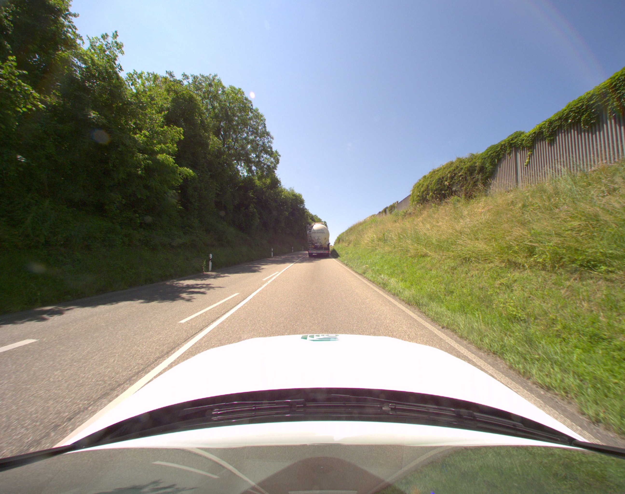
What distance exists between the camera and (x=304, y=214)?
54771 mm

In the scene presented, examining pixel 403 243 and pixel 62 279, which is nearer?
pixel 62 279

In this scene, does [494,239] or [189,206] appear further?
[189,206]

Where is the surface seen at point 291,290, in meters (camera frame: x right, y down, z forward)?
(-0.89, 1.52, 8.07)

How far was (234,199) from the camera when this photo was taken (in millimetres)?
29948

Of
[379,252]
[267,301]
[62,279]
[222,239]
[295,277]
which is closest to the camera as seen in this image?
[267,301]

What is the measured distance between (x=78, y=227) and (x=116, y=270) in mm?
2135

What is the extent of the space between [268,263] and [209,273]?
6.82 m

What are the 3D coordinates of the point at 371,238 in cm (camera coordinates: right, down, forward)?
(471, -60, 2012)

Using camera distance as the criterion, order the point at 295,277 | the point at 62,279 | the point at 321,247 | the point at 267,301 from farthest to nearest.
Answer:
the point at 321,247
the point at 295,277
the point at 62,279
the point at 267,301

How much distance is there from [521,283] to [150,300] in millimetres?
9443

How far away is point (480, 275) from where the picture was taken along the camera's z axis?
6.50 metres

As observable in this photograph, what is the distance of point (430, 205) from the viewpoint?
16.1 metres

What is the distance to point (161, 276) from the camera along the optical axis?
1099 cm

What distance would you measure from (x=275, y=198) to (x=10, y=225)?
28506mm

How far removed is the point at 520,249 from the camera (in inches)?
239

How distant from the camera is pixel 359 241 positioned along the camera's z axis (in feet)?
87.0

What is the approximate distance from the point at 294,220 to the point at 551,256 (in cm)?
4927

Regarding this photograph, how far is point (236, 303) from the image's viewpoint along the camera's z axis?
626 centimetres

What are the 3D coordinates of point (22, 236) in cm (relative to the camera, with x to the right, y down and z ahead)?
(-909, -29, 723)

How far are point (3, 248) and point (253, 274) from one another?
26.7 feet

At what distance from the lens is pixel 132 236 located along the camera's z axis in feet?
36.3
